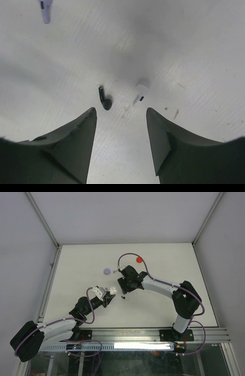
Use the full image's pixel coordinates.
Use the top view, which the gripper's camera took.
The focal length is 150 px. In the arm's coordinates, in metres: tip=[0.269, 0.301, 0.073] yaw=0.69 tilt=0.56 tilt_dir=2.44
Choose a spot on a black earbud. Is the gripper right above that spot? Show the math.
Black earbud: pixel (104, 99)
Going straight down, the gripper lands at: (126, 93)
Error right in the image ≈ -0.030 m
Error up in the image ≈ -0.009 m
Image right, in the arm's axes = (cos(yaw), sin(yaw)) = (cos(0.69), sin(0.69)) = (0.771, 0.637)
Image up, in the arm's axes = (-sin(yaw), cos(yaw)) = (-0.637, 0.771)
Move = error right × image right + error up × image up = -0.030 × (0.771, 0.637) + (-0.009) × (-0.637, 0.771) = (-0.017, -0.026) m
Target = tip + move = (0.269, 0.301) + (-0.017, -0.026) = (0.252, 0.275) m
Length of the move = √((-0.017)² + (-0.026)²) = 0.031 m
Lined up (within 0.02 m)? 0.031 ≥ 0.02, so no
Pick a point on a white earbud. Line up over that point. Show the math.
White earbud: pixel (140, 92)
Going straight down, the gripper lands at: (126, 93)
Error right in the image ≈ 0.019 m
Error up in the image ≈ 0.003 m
Image right, in the arm's axes = (cos(yaw), sin(yaw)) = (cos(0.69), sin(0.69)) = (0.771, 0.637)
Image up, in the arm's axes = (-sin(yaw), cos(yaw)) = (-0.637, 0.771)
Move = error right × image right + error up × image up = 0.019 × (0.771, 0.637) + 0.003 × (-0.637, 0.771) = (0.013, 0.014) m
Target = tip + move = (0.269, 0.301) + (0.013, 0.014) = (0.282, 0.315) m
Length of the move = √(0.013² + 0.014²) = 0.019 m
Already lined up (within 0.02 m)? 0.019 < 0.02, so yes
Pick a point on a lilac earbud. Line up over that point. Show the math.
Lilac earbud: pixel (45, 9)
Going straight down, the gripper lands at: (126, 93)
Error right in the image ≈ -0.095 m
Error up in the image ≈ 0.102 m
Image right, in the arm's axes = (cos(yaw), sin(yaw)) = (cos(0.69), sin(0.69)) = (0.771, 0.637)
Image up, in the arm's axes = (-sin(yaw), cos(yaw)) = (-0.637, 0.771)
Move = error right × image right + error up × image up = -0.095 × (0.771, 0.637) + 0.102 × (-0.637, 0.771) = (-0.138, 0.018) m
Target = tip + move = (0.269, 0.301) + (-0.138, 0.018) = (0.131, 0.319) m
Length of the move = √((-0.138)² + 0.018²) = 0.139 m
Already lined up (within 0.02 m)? 0.139 ≥ 0.02, so no
